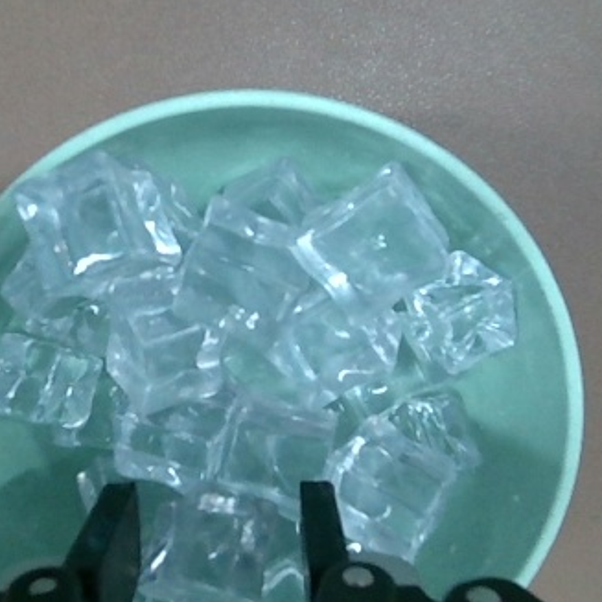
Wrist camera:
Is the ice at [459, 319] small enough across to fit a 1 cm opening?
no
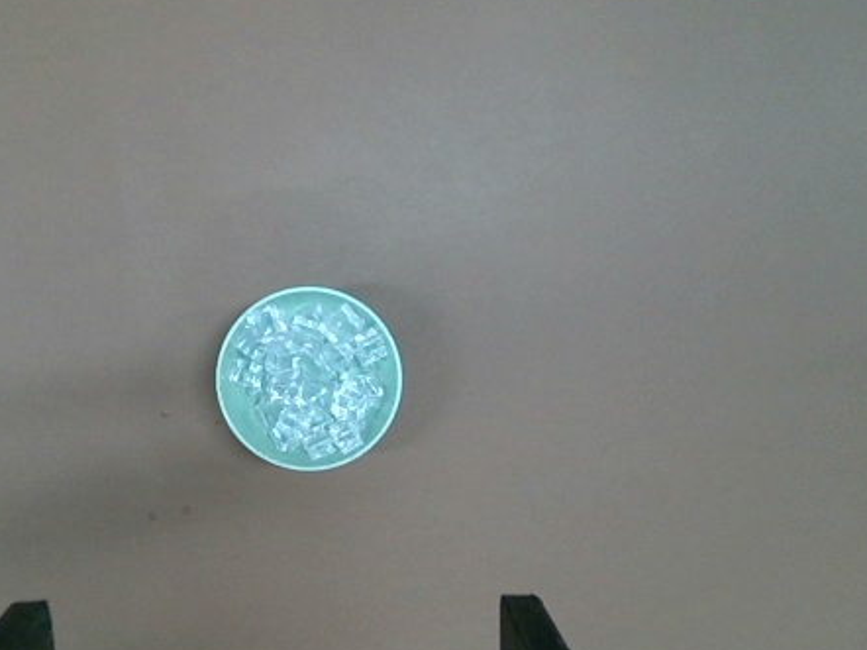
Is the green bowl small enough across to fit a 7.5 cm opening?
no
